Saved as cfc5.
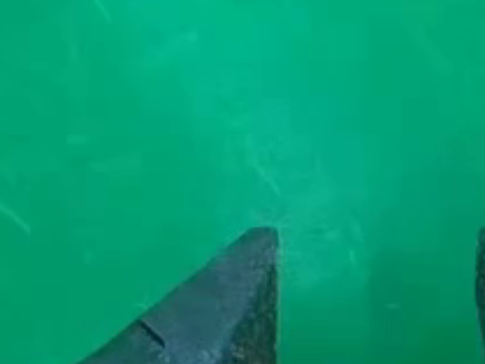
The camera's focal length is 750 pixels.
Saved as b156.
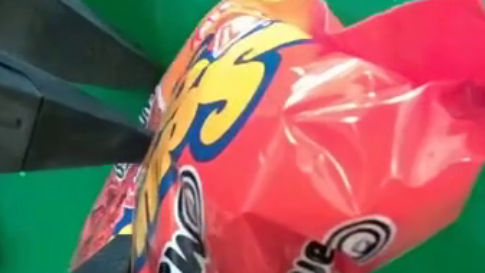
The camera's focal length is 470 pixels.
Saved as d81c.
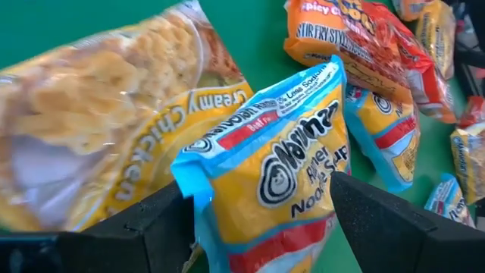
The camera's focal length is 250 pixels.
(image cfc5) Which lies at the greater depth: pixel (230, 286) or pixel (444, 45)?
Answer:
Pixel (444, 45)
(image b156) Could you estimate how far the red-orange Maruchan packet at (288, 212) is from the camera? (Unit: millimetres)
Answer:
About 66 mm
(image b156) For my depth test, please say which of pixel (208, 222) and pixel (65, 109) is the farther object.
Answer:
Pixel (65, 109)
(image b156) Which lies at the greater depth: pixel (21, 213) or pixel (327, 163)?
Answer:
Pixel (21, 213)
